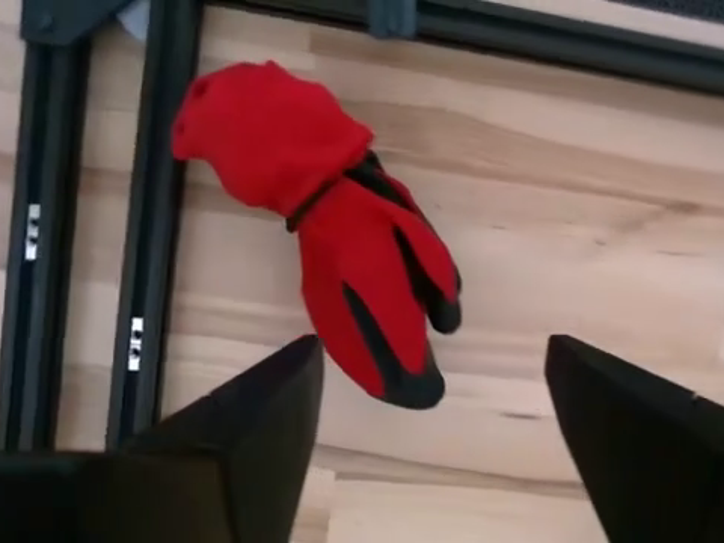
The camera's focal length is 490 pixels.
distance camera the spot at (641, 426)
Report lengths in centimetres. 6.9 cm
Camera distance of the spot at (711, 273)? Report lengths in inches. 10.9 in
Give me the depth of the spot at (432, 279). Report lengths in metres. 0.213 m
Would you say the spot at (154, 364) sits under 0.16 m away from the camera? nope
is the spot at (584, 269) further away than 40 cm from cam nope
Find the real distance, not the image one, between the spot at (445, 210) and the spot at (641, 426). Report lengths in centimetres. 21.0 cm
